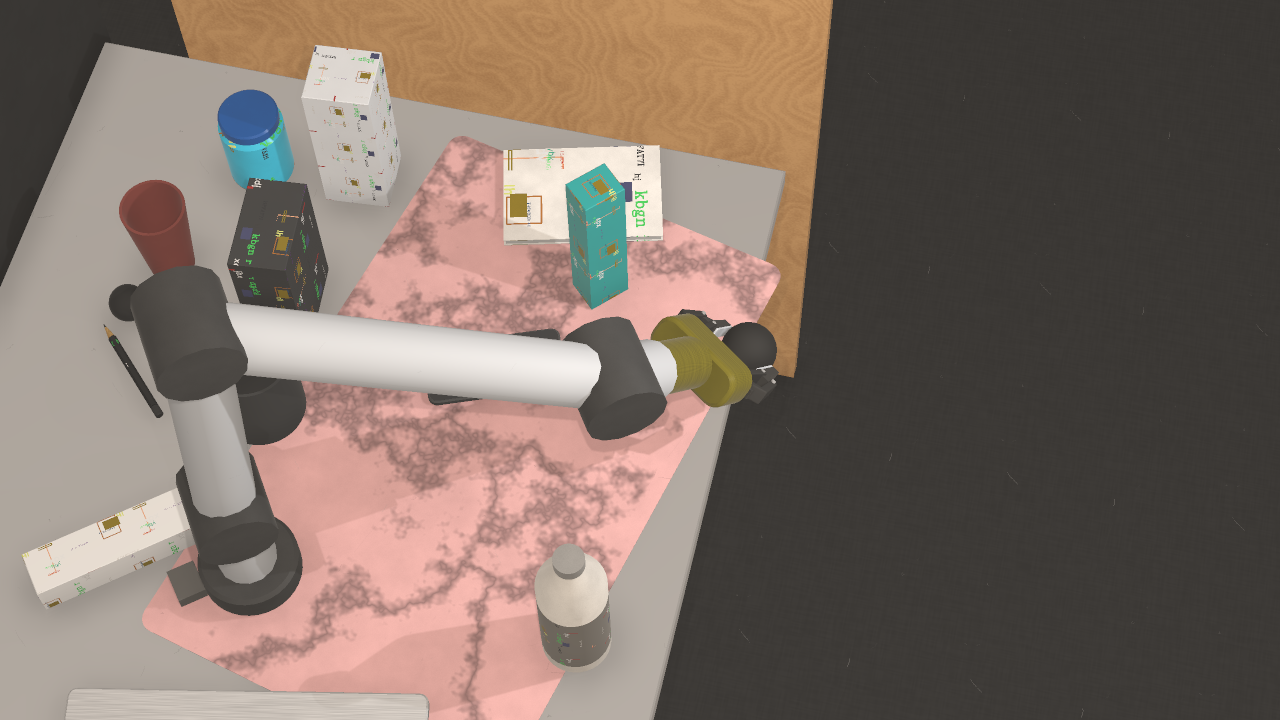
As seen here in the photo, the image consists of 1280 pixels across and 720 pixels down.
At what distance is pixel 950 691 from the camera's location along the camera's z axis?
306.4 centimetres

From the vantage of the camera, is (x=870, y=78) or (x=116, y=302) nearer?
(x=116, y=302)

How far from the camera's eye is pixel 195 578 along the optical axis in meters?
2.251

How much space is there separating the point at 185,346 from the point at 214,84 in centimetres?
80.9

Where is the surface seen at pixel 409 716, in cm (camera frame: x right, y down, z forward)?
(-22.2, 34.3, 218.2)

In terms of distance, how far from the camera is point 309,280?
2353 mm

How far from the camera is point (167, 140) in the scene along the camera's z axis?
2.521m

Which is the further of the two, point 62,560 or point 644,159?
point 644,159

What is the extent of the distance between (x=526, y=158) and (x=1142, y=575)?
1.169m

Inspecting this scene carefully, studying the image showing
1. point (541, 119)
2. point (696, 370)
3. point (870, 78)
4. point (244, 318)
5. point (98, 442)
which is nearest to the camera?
point (244, 318)

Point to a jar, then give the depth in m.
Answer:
[254,138], 2.396 m

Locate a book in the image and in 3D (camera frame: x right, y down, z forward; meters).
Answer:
[557,167], at (-0.090, -0.211, 2.485)

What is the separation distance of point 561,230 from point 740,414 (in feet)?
2.896

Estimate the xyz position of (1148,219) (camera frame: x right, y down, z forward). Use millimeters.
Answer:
(766, -212, 3419)

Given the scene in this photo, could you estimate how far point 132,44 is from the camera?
3.599 metres

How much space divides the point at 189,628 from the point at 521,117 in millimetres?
899

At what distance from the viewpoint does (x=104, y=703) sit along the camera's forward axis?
7.193 ft

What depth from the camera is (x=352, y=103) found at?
2307mm

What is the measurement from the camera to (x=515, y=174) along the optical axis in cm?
248.1
